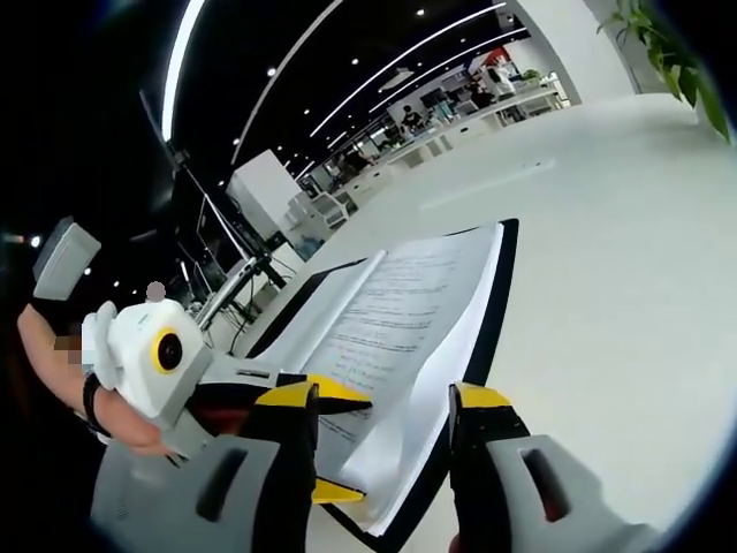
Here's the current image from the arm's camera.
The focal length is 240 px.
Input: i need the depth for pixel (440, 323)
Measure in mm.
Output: 191 mm
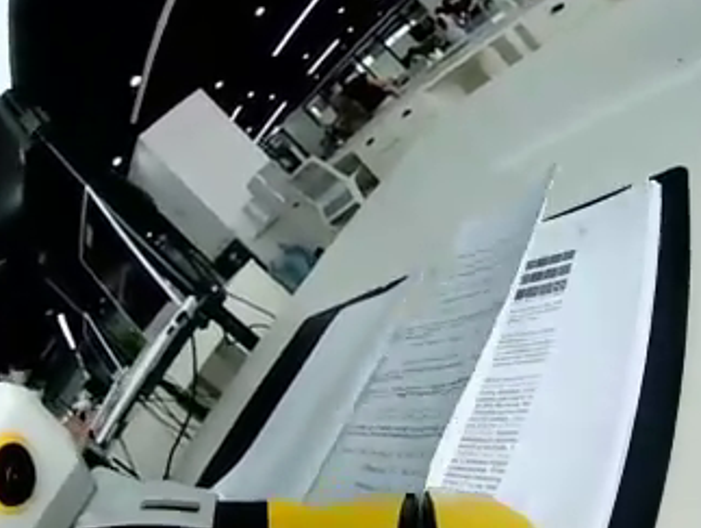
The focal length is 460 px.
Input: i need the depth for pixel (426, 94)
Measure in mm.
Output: 2600 mm
